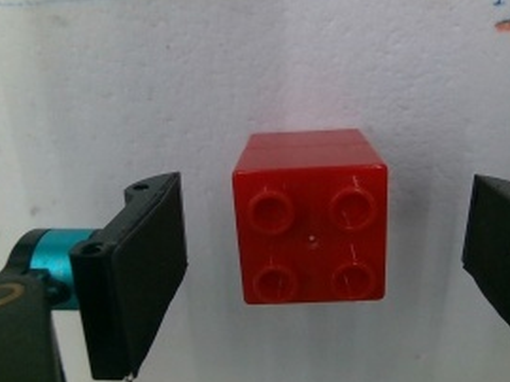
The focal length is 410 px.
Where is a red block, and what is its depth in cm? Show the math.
Position in the image: (310, 216)
Endpoints: (236, 220), (385, 213)
Size in pixels = √((385 - 236)² + (220 - 213)²) = 149 px
True size ≈ 3.0 cm
Distance = focal length × true size / size in pixels = 410 × 3.0 / 149 = 8.3 cm
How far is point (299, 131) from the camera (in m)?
0.12
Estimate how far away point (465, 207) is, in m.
0.12
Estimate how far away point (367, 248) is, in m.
0.08
